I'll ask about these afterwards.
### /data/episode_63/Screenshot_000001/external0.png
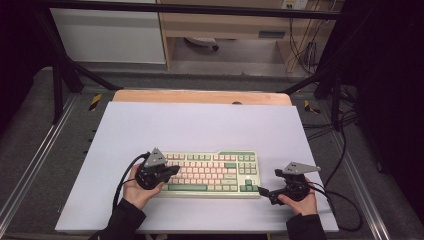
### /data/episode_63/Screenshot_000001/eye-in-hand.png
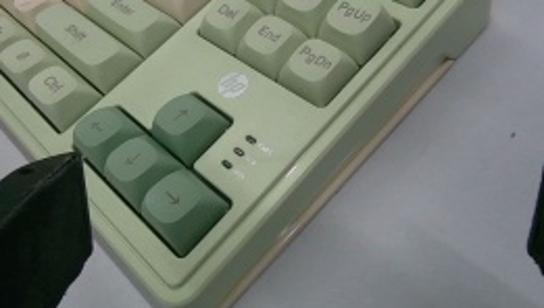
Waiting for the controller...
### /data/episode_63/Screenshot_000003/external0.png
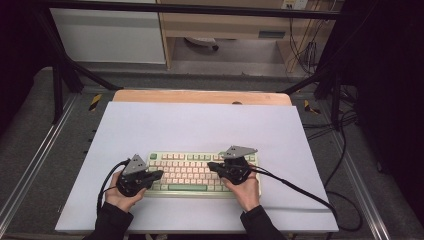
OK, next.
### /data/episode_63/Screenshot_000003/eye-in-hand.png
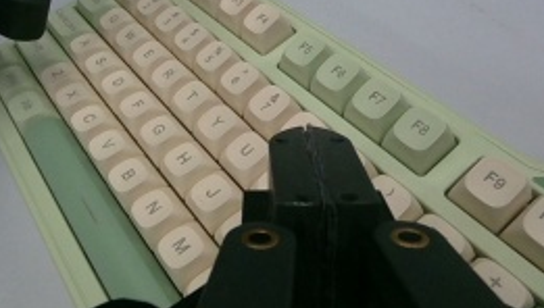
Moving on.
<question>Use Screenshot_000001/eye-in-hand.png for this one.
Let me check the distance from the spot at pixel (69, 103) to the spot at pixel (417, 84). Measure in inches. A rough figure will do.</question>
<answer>4</answer>
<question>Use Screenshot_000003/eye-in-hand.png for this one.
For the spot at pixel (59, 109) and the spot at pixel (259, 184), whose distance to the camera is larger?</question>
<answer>spot at pixel (59, 109)</answer>
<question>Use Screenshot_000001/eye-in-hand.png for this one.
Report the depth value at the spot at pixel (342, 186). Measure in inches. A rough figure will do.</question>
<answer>6</answer>
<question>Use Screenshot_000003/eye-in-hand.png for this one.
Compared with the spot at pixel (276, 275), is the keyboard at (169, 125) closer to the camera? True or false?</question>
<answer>false</answer>
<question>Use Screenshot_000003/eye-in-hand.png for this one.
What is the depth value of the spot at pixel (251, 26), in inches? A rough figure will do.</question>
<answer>8</answer>
